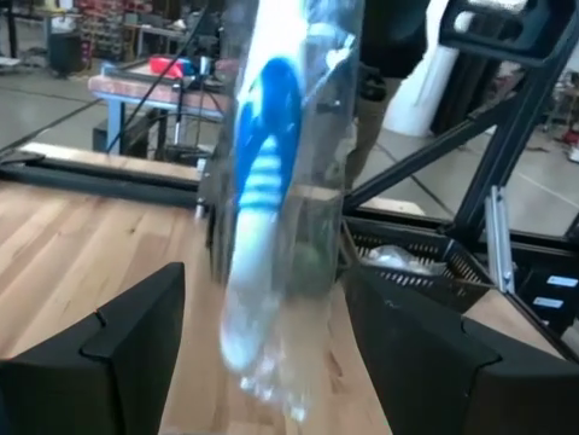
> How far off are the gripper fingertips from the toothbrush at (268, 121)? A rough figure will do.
Close to 0.05 m.
